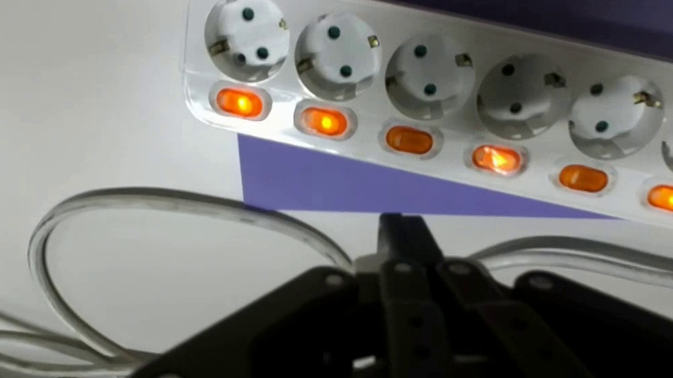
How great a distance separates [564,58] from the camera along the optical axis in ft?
0.718

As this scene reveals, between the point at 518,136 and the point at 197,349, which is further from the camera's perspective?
the point at 518,136

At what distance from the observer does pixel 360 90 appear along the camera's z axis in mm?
232

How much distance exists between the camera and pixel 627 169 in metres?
0.238

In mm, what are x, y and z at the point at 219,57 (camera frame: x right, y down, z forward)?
(-56, -62, 233)

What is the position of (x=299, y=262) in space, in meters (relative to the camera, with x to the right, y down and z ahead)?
(-0.024, 0.048, 0.323)

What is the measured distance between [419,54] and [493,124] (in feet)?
0.157

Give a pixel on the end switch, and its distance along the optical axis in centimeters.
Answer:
(240, 102), 23.9 centimeters

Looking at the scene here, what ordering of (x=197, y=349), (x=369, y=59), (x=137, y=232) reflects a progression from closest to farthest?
(x=197, y=349), (x=369, y=59), (x=137, y=232)

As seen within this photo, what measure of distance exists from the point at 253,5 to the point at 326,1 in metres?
0.035

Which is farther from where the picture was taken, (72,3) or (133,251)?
(133,251)

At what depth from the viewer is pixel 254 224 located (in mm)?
304

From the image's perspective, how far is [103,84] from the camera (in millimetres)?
269

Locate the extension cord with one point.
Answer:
(368, 112)

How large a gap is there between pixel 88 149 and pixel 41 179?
0.137 ft

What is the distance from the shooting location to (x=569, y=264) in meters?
0.297

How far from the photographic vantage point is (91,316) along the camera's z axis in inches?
14.19

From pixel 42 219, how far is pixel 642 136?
1.127 ft

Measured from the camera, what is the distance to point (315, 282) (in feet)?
0.376

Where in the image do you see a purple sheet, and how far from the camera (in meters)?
(313,179), 0.286 meters
